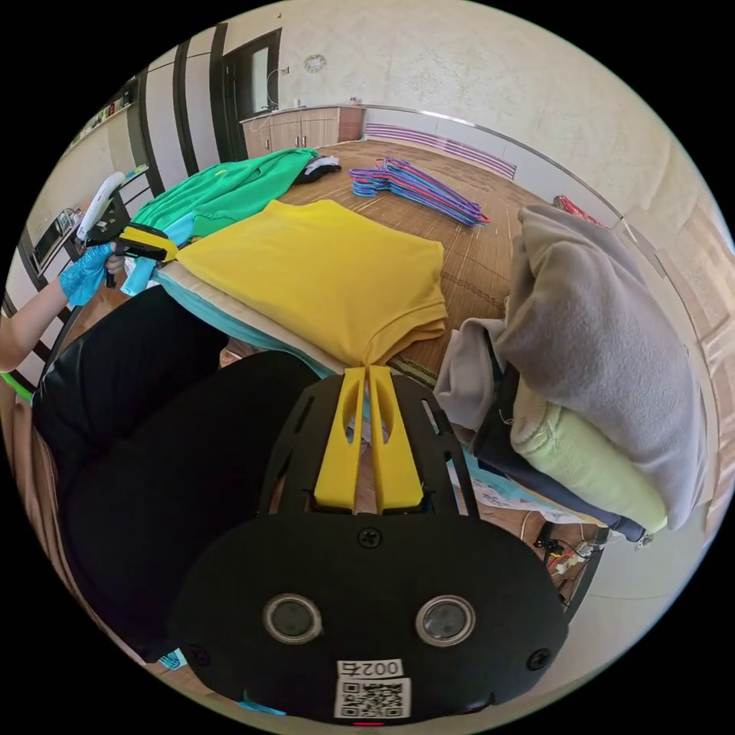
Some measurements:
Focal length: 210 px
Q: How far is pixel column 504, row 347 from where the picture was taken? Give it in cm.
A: It's 6.2 centimeters away.
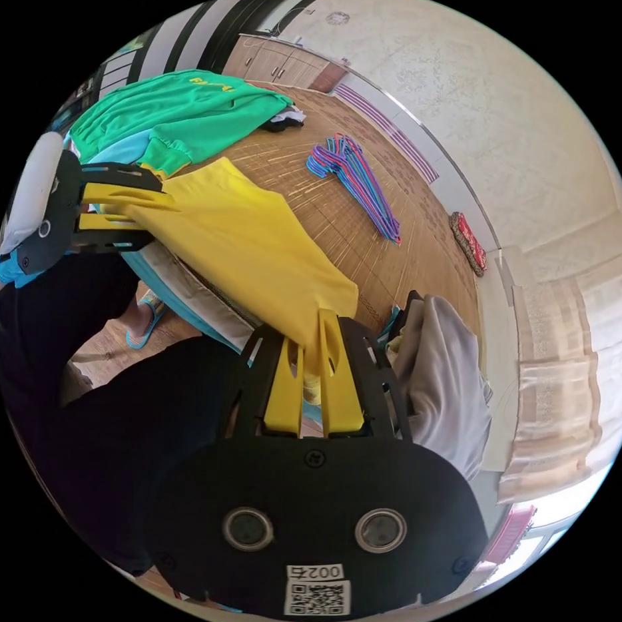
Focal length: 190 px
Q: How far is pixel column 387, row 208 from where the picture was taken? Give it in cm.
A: It's 44.6 centimeters away.
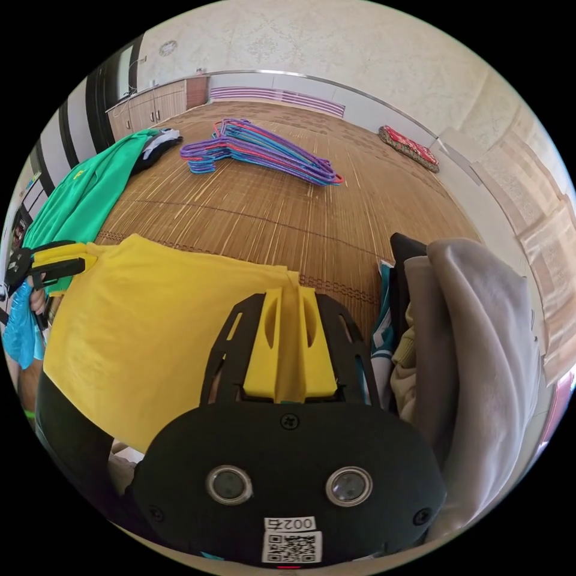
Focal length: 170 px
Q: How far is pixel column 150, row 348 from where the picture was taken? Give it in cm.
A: It's 13.5 centimeters away.
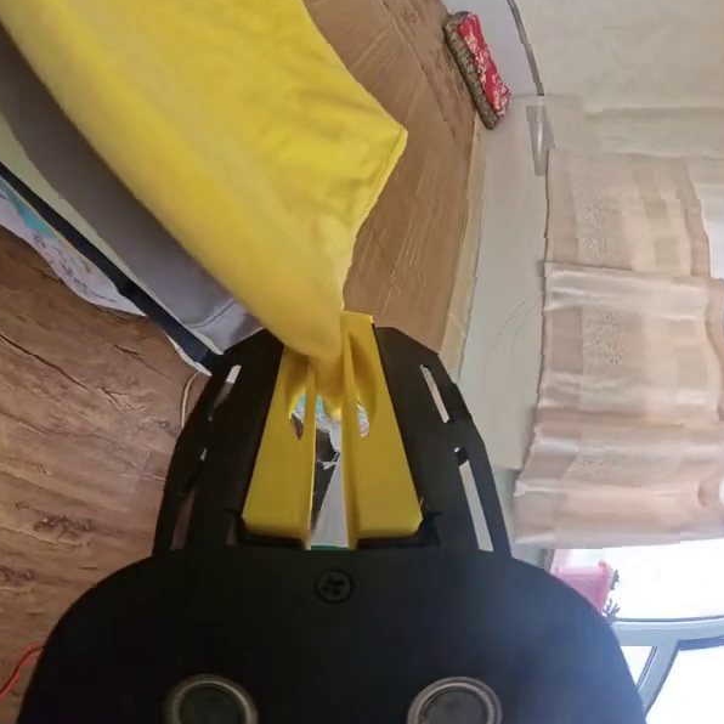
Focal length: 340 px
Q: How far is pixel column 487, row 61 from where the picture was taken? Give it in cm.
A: It's 116.3 centimeters away.
